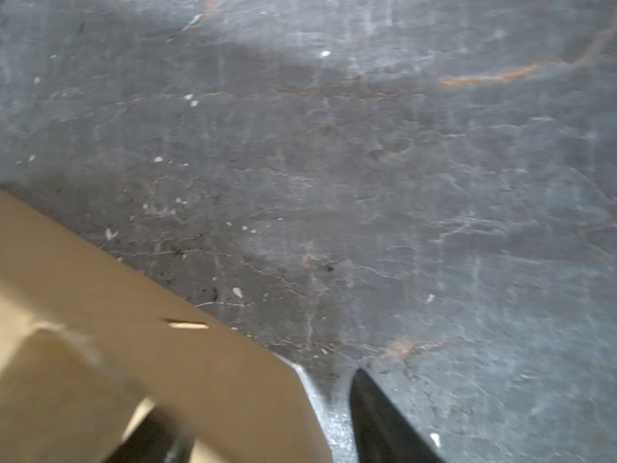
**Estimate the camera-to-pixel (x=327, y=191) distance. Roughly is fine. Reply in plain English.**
Around 7in.

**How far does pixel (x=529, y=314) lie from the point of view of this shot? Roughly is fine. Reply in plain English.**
I'd estimate 7in.

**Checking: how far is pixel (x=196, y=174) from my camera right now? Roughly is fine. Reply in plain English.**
Pixel (x=196, y=174) sits about 8in away.

